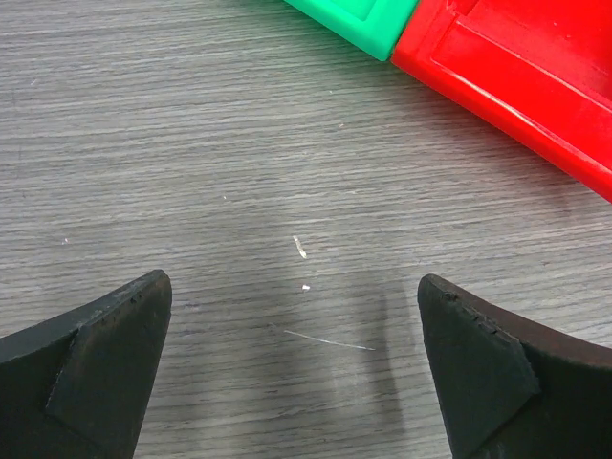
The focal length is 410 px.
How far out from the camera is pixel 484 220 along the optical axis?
186 millimetres

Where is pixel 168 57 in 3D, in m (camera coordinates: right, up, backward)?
(-0.069, 0.087, -0.208)

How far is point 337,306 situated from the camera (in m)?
0.172

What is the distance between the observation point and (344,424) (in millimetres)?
157

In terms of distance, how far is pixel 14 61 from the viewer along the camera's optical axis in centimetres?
20.4

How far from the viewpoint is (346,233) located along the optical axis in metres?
0.182

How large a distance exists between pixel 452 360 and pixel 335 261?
0.235 feet

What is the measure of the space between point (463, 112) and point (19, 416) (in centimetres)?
20.5

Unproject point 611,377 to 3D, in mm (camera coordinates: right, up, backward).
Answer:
(43, -21, -58)

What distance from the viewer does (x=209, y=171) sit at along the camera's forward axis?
0.189 metres

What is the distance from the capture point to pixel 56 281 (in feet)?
0.560

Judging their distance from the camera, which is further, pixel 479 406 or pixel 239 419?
pixel 239 419

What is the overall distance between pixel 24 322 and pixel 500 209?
209 millimetres

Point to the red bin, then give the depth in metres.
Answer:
(565,86), 0.157 metres

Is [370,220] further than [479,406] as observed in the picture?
Yes

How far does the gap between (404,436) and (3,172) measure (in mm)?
207

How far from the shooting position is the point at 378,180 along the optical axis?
19.0cm

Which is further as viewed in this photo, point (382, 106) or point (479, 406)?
point (382, 106)
